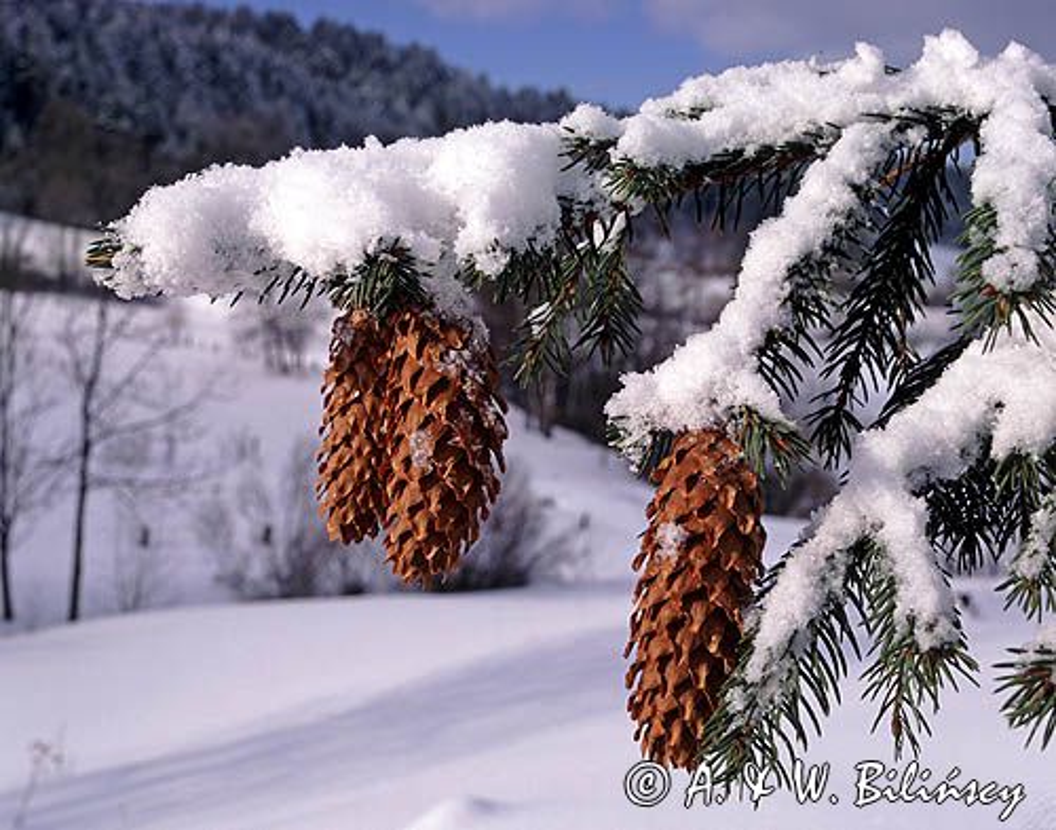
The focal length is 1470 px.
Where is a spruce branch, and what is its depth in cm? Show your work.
Pixel: (890, 281)
Opposite edges: (826, 459), (945, 112)
Apparent span = √((945 - 826)² + (459 - 112)²) = 367 px
Actual span ≈ 13.9 cm
Distance from the camera = focal length × actual span / apparent span = 1470 × 13.9 / 367 = 55.7 cm
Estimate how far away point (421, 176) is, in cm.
51.5
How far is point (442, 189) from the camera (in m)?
0.511
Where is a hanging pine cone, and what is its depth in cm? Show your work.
Pixel: (691, 592)
Opposite edges: (666, 761), (717, 431)
Apparent span = √((717 - 666)² + (761 - 431)²) = 334 px
Actual span ≈ 11.1 cm
Distance from the camera = focal length × actual span / apparent span = 1470 × 11.1 / 334 = 48.9 cm
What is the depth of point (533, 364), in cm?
54.8
